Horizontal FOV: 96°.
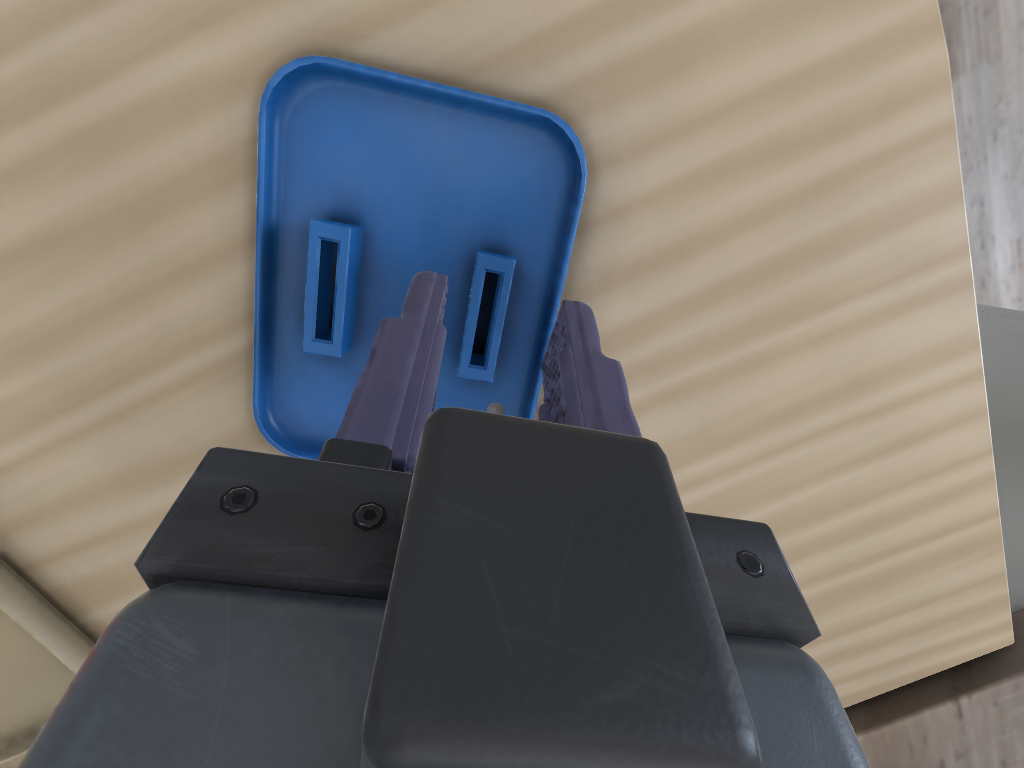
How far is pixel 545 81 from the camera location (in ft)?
0.621

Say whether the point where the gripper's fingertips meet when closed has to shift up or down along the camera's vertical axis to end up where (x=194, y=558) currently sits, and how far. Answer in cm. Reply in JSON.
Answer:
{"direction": "down", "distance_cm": 4.3}

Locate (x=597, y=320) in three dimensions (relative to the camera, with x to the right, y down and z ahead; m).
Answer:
(0.041, -0.031, 0.224)

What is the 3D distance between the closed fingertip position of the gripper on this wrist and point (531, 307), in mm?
62

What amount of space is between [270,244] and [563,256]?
12.5cm

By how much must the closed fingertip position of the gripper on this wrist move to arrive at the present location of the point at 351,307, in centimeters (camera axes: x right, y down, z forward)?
(-6.6, -1.2, 4.5)

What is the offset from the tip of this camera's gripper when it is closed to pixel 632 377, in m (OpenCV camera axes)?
(0.066, 0.018, 0.078)

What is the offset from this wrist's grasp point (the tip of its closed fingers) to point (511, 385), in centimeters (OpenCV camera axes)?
(0.4, 2.2, 7.1)

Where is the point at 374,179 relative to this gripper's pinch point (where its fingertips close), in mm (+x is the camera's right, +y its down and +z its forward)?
(-53, -65, 37)

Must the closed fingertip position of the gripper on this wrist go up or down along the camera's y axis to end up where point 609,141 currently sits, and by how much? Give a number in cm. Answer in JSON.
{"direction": "up", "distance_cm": 8.3}

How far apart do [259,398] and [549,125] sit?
174 mm

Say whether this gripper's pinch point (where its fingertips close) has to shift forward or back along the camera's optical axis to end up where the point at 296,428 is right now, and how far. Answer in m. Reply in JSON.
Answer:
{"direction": "forward", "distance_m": 0.071}

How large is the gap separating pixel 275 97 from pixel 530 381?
155mm

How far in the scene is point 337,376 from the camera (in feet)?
0.722

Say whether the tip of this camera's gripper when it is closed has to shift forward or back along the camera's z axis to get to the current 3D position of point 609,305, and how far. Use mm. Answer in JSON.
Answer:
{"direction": "forward", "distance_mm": 65}

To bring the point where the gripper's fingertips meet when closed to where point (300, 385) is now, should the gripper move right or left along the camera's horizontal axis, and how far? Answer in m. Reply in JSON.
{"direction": "left", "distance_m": 0.096}

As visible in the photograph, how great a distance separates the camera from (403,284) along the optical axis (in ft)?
0.683

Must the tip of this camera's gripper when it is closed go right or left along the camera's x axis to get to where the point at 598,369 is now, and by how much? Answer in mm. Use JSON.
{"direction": "right", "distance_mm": 28}

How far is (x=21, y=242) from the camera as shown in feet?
0.642

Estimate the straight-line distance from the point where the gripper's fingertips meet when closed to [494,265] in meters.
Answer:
0.042
